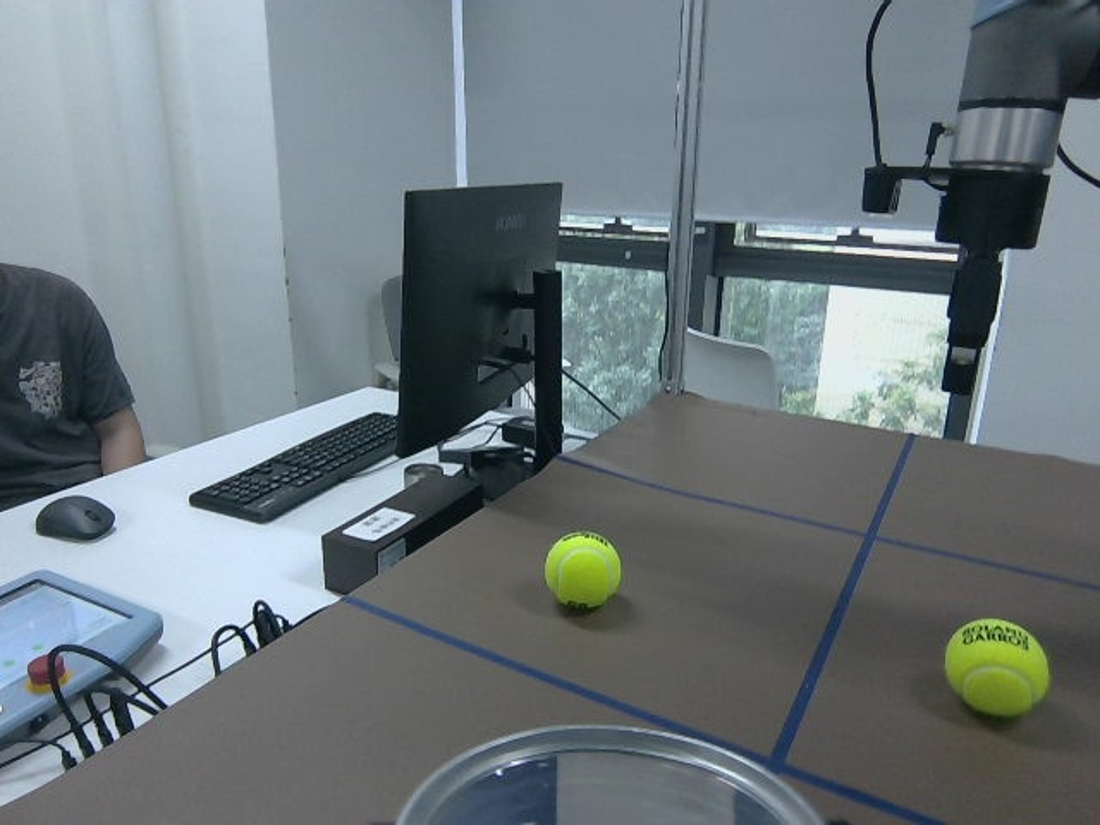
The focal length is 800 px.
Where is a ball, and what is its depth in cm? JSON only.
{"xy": [994, 662], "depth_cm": 56.9}
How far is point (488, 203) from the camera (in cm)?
105.1
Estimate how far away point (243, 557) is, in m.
0.99
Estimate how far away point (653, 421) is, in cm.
120.7
